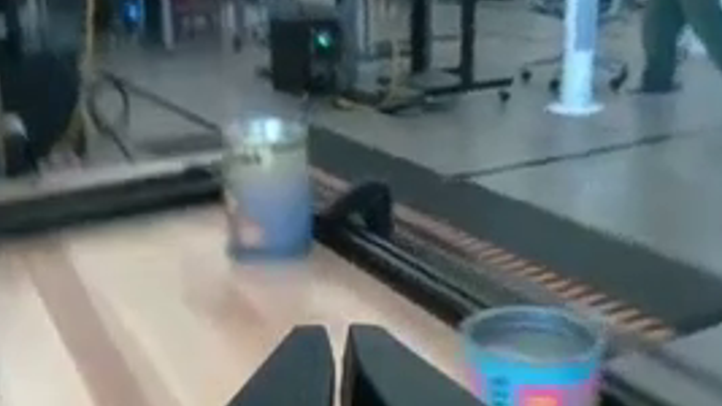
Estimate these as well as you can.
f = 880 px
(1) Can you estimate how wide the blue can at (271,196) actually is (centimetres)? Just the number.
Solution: 6.6
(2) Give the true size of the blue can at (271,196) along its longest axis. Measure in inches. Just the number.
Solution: 4.1
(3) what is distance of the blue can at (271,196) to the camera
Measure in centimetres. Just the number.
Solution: 65.7
